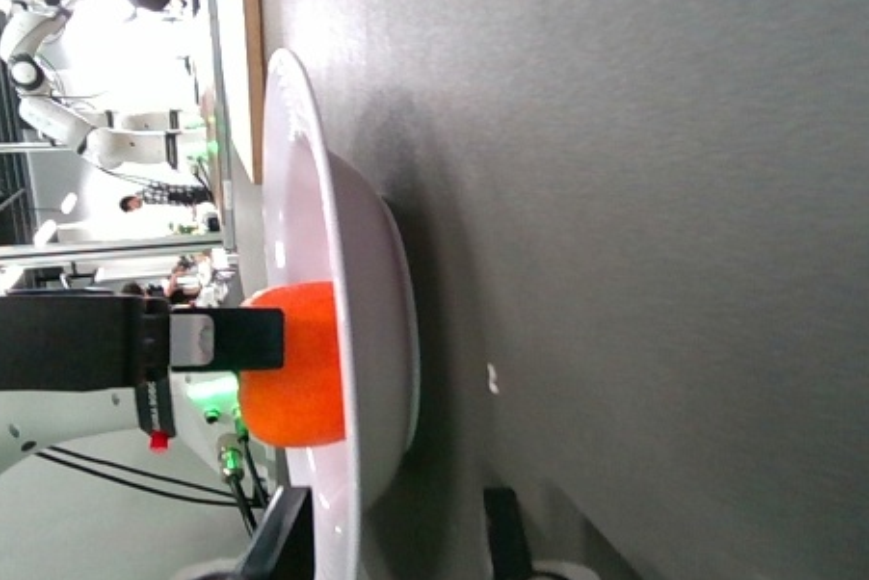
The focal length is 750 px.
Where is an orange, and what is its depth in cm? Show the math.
Position in the image: (289, 372)
Endpoints: (291, 284), (291, 448)
Size in pixels = 448 - 284 = 164 px
Actual size ≈ 5.8 cm
Distance from the camera = focal length × actual size / size in pixels = 750 × 5.8 / 164 = 26.5 cm
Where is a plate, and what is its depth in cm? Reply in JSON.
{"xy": [367, 257], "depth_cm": 22.6}
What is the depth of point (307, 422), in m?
0.259
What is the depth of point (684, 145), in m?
0.112
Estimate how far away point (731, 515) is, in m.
0.108
